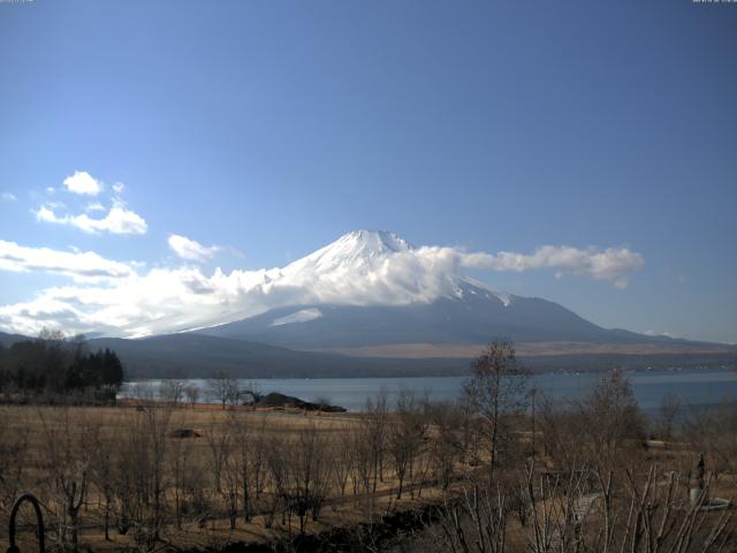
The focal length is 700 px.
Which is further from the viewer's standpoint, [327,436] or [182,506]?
[327,436]

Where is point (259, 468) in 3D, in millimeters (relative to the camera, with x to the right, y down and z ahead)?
(-3984, 7019, 25562)

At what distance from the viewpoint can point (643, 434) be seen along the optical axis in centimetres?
3791

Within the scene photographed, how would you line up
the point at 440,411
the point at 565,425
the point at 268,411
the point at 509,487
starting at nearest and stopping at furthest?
1. the point at 509,487
2. the point at 565,425
3. the point at 440,411
4. the point at 268,411

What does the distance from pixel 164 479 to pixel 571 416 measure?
60.3 ft

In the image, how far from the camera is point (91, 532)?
851 inches

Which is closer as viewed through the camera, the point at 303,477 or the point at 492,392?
the point at 303,477

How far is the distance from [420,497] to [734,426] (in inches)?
765

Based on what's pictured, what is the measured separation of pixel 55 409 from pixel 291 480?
998 centimetres

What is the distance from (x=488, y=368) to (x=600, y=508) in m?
20.9

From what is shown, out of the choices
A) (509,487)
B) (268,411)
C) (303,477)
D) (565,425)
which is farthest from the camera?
(268,411)

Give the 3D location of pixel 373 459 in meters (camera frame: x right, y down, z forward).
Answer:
(0.23, 8.02, 30.69)

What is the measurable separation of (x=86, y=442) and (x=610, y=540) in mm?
17982

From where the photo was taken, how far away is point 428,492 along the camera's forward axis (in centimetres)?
3109

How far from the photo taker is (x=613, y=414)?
3008 cm

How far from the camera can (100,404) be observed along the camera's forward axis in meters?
60.1

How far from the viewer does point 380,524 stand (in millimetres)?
25812

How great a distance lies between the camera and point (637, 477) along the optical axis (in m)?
16.9

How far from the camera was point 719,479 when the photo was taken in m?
21.8

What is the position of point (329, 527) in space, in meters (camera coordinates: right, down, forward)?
(-1.36, 8.84, 24.66)

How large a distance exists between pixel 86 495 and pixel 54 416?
5426 mm

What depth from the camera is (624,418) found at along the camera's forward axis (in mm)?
32062
